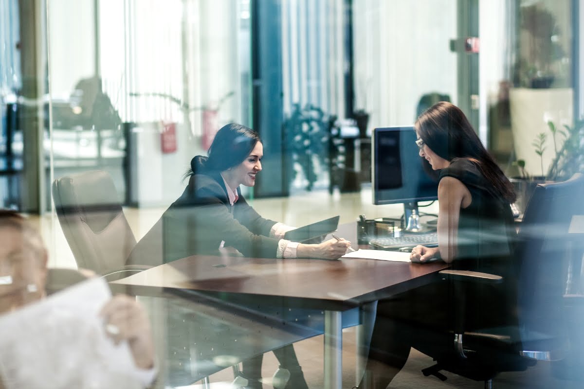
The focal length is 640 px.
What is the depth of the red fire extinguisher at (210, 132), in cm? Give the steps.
Opposite edges: (207, 108), (206, 150)
Physical size ≈ 22.1 cm
Size in pixels = √((207 - 206)² + (150 - 108)²) = 42 px
Depth = focal length · physical size / size in pixels = 640 · 22.1 / 42 = 336.8 cm
